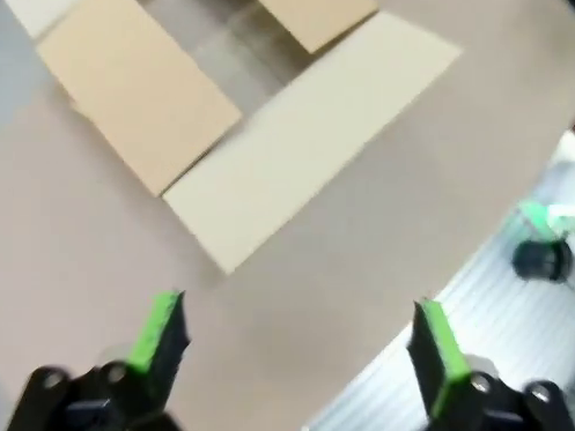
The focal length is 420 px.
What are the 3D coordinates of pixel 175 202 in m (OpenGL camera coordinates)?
(-0.113, 0.013, -0.413)

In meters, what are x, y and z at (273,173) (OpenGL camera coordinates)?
(-0.013, 0.040, -0.403)

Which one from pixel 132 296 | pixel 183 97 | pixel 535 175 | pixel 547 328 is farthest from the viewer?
pixel 547 328

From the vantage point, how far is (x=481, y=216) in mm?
594

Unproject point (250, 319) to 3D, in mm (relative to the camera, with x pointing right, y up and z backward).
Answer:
(-47, -135, -533)

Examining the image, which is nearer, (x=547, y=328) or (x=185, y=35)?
(x=185, y=35)

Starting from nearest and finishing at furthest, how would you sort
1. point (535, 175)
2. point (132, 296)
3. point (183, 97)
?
point (183, 97) → point (132, 296) → point (535, 175)

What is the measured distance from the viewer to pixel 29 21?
401 mm

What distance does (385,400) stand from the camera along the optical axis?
686 mm

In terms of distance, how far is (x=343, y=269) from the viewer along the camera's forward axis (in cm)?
55.5

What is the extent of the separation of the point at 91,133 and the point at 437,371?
1.761ft

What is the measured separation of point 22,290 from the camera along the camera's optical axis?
1.607 ft

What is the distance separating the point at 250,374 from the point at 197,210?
0.253 metres

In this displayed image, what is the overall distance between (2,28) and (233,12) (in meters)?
1.380

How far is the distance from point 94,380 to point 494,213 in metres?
0.627

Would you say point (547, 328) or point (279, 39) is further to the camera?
point (547, 328)

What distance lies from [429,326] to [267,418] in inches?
18.85

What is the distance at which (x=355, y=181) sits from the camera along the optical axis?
56.6 centimetres

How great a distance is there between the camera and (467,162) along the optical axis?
1.956ft

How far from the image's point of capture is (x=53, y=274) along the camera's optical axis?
0.499m

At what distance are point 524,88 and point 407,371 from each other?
54.0 centimetres

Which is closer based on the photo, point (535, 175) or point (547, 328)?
point (535, 175)

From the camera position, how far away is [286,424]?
52.9 centimetres
